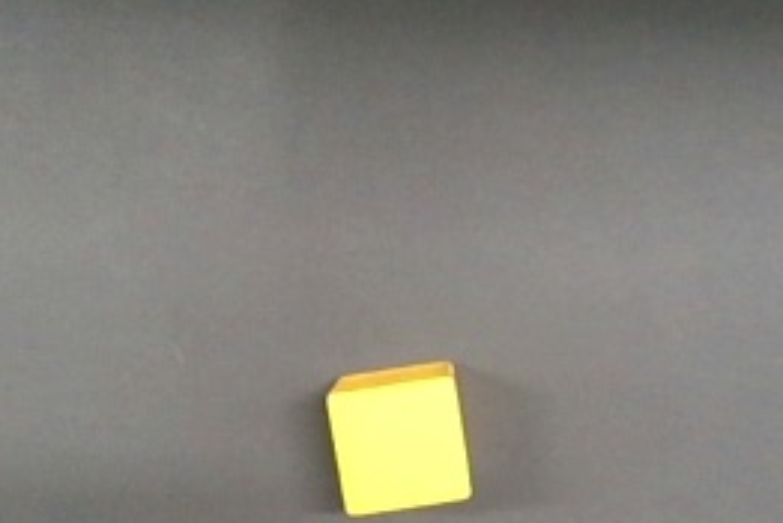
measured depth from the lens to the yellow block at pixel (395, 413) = 18 in
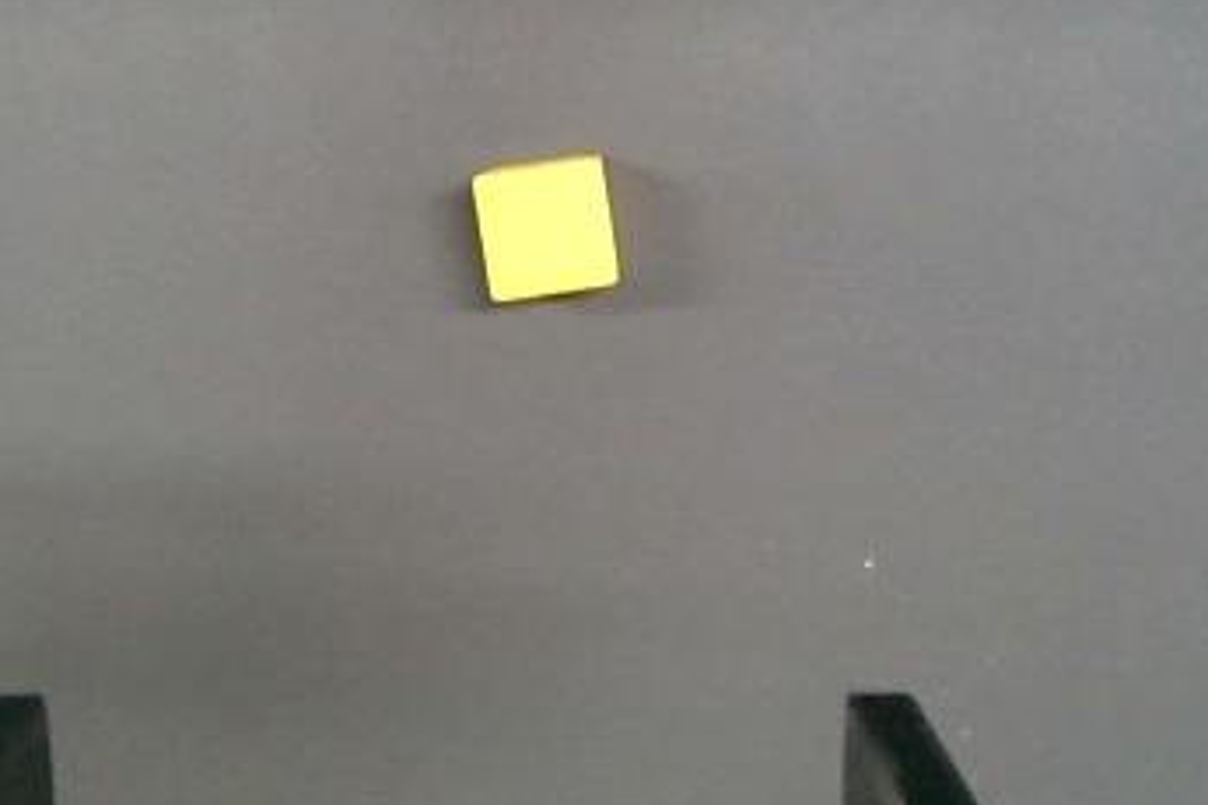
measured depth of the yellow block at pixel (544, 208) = 20 in
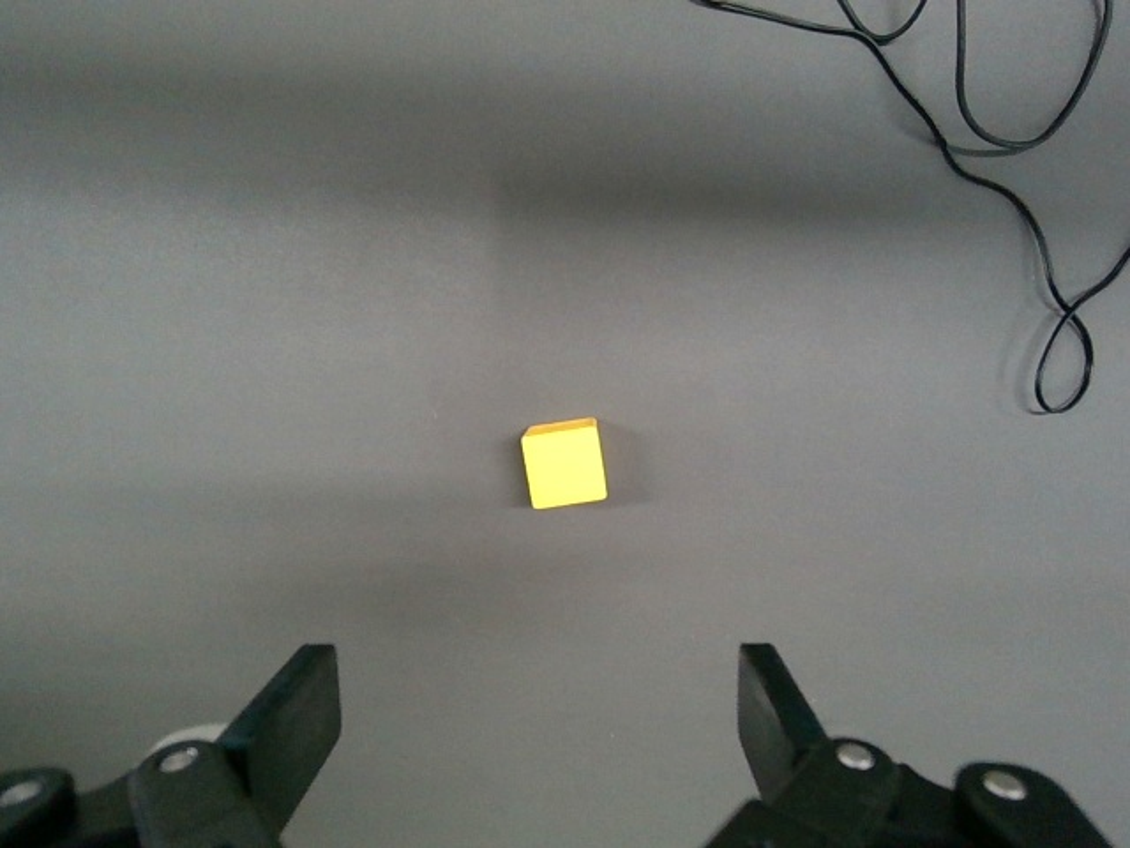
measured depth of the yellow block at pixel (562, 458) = 18 in
